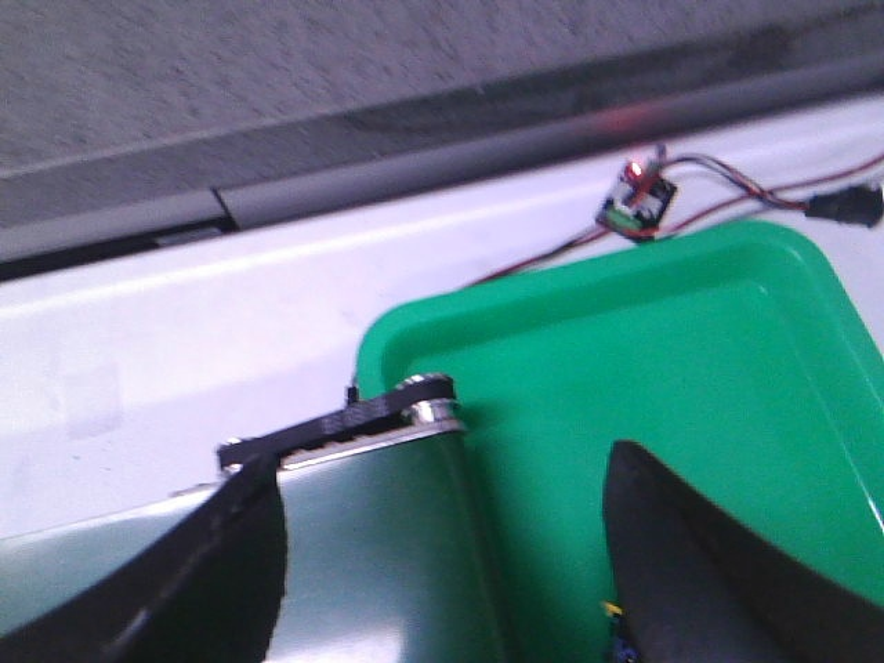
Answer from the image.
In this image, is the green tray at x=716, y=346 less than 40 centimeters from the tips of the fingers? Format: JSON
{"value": true}
